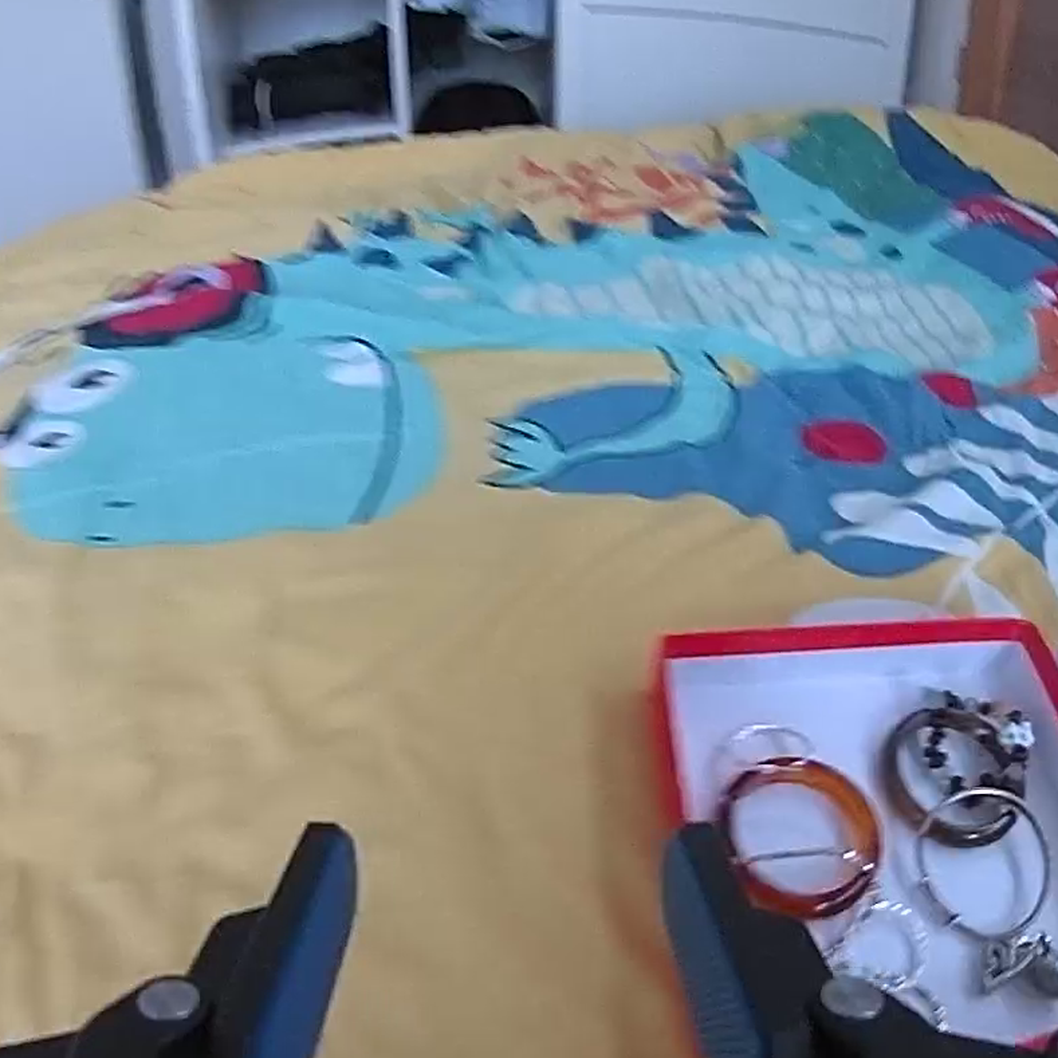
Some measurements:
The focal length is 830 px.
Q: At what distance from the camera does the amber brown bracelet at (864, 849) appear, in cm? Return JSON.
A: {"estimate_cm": 32}
